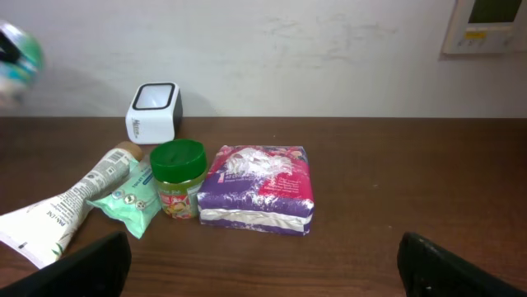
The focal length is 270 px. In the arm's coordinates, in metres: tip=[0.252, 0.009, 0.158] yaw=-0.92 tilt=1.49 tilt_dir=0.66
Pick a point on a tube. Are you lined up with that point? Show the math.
Tube: pixel (39, 227)
Going straight down, the gripper lands: below the image
Error right in the image ~ -0.237 m
Error up in the image ~ 0.134 m
Image right, in the arm's axes = (cos(yaw), sin(yaw)) = (cos(-0.92), sin(-0.92)) = (0.606, -0.796)
Image up, in the arm's axes = (-sin(yaw), cos(yaw)) = (0.796, 0.606)
Move = error right * image right + error up * image up = -0.237 * (0.606, -0.796) + 0.134 * (0.796, 0.606) = (-0.037, 0.270) m
Target = tip + move = (0.252, 0.009) + (-0.037, 0.270) = (0.215, 0.279) m
Distance to move = sqrt((-0.037)**2 + 0.270**2) = 0.273 m
Lined up (within 0.02 m)? 0.273 >= 0.02, so no
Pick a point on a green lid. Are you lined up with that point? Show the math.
Green lid: pixel (178, 159)
Going straight down, the gripper lands: below the image
Error right in the image ~ -0.100 m
Error up in the image ~ 0.198 m
Image right, in the arm's axes = (cos(yaw), sin(yaw)) = (cos(-0.92), sin(-0.92)) = (0.606, -0.796)
Image up, in the arm's axes = (-sin(yaw), cos(yaw)) = (0.796, 0.606)
Move = error right * image right + error up * image up = -0.100 * (0.606, -0.796) + 0.198 * (0.796, 0.606) = (0.097, 0.200) m
Target = tip + move = (0.252, 0.009) + (0.097, 0.200) = (0.349, 0.209) m
Distance to move = sqrt(0.097**2 + 0.200**2) = 0.222 m
Lined up (within 0.02 m)? 0.222 >= 0.02, so no
